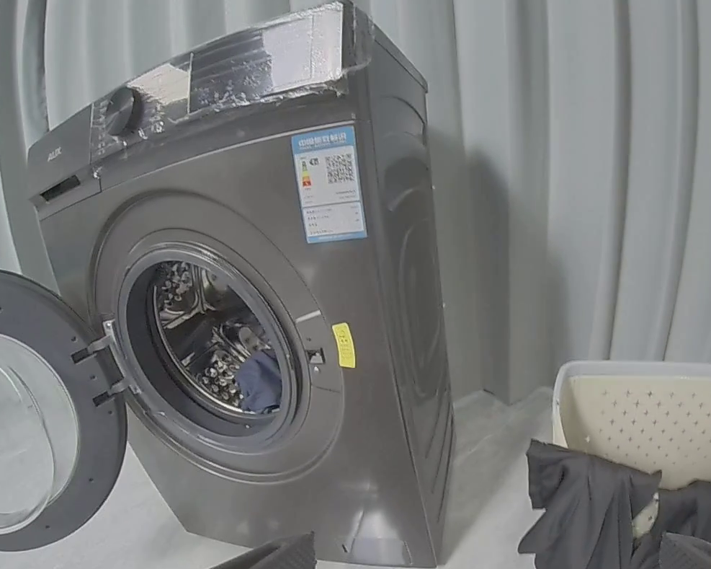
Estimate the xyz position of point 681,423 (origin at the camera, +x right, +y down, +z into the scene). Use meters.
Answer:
(0.559, 0.235, 0.457)

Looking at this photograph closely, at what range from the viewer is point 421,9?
2.564 ft

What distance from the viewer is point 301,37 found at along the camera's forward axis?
1.175ft

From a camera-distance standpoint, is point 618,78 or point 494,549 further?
point 618,78

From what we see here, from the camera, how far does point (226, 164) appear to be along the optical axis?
428 millimetres

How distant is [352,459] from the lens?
51.0 cm

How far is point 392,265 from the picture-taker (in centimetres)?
43.4

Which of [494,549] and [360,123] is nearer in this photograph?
[360,123]

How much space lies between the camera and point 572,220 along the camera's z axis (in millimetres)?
846

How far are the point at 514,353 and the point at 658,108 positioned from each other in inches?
29.34

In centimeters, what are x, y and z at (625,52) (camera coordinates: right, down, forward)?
(56.7, -57.8, 66.0)

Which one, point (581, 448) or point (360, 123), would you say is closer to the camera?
point (360, 123)

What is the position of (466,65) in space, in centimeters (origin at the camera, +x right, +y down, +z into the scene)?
(23.3, -53.9, 83.6)

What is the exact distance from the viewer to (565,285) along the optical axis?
89.9 centimetres

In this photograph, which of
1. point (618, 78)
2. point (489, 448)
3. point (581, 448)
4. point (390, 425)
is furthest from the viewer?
point (489, 448)

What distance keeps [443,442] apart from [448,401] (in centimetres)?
11.1

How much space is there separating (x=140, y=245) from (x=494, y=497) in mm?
810

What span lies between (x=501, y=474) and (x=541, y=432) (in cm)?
19.3

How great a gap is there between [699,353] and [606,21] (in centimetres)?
94.1

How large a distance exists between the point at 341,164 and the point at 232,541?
79.1 cm

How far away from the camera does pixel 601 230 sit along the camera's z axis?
0.783m

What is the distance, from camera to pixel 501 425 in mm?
922

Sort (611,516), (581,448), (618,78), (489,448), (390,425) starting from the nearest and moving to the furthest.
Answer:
(611,516) < (390,425) < (581,448) < (618,78) < (489,448)
